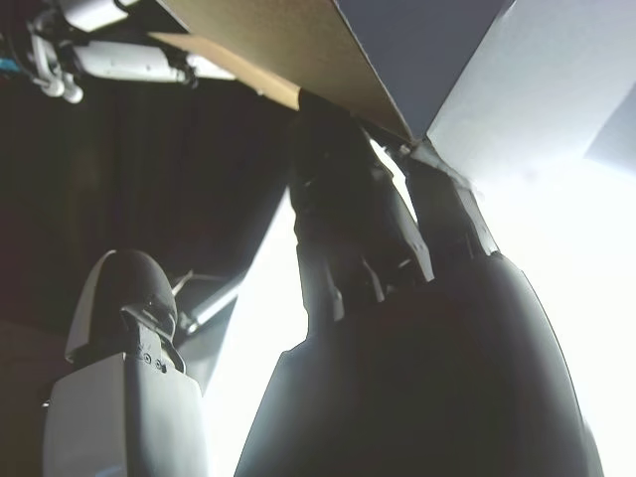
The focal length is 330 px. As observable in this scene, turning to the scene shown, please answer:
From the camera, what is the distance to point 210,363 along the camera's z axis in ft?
1.972

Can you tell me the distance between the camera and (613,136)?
0.261 metres

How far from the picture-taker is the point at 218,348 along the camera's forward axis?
23.72 inches

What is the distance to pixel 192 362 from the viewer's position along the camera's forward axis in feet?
1.941
